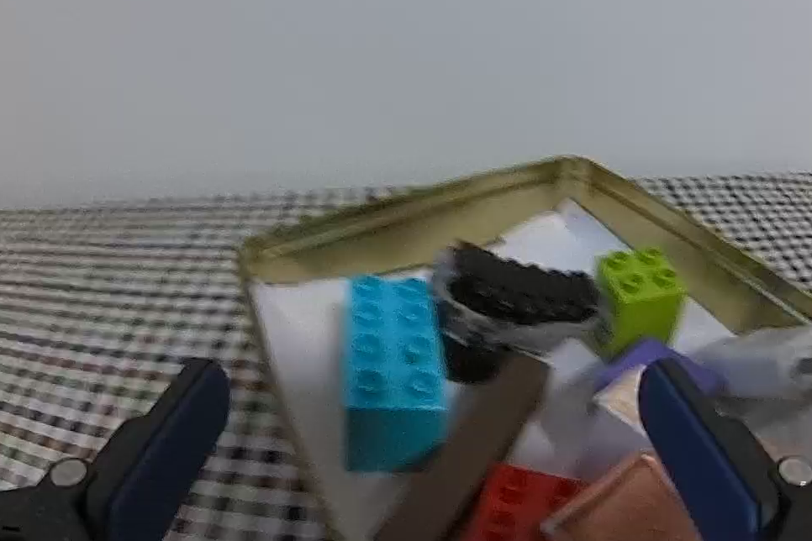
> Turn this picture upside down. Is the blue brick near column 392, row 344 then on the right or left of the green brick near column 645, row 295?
right
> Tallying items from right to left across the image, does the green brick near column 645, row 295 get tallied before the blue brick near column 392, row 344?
yes
